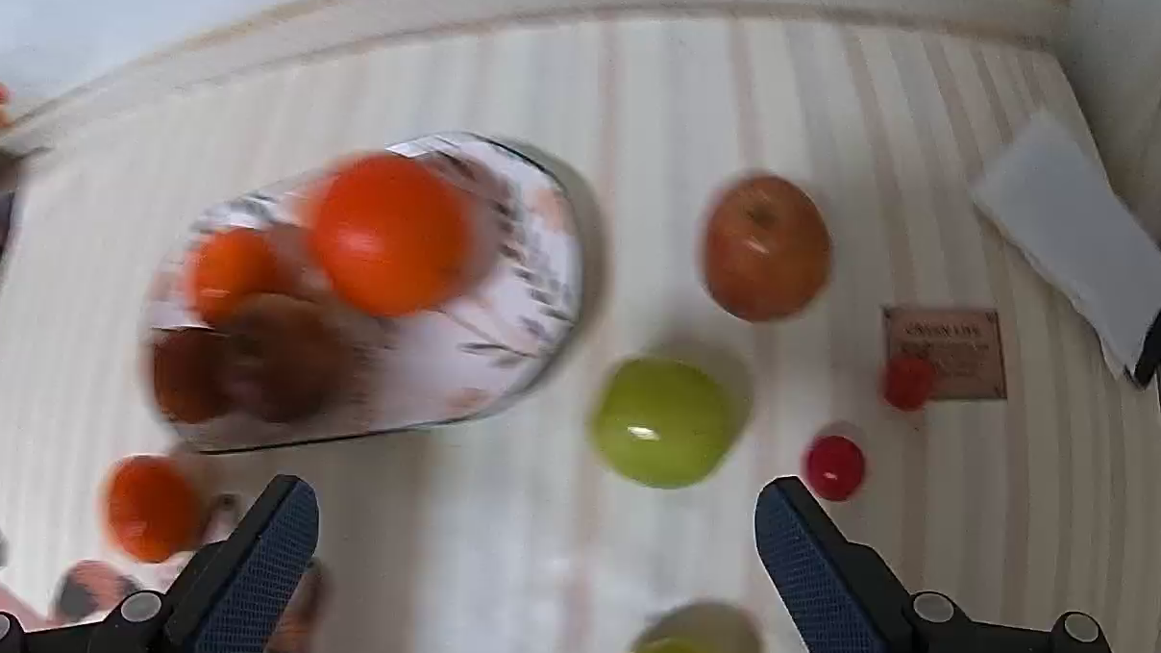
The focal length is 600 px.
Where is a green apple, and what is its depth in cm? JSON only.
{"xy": [664, 422], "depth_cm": 22.9}
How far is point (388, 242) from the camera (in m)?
0.252
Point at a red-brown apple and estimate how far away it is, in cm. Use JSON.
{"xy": [770, 247], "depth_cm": 22.9}
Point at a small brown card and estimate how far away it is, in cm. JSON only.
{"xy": [943, 355], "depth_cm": 24.9}
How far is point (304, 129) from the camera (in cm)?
38.5
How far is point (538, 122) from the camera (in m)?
0.341
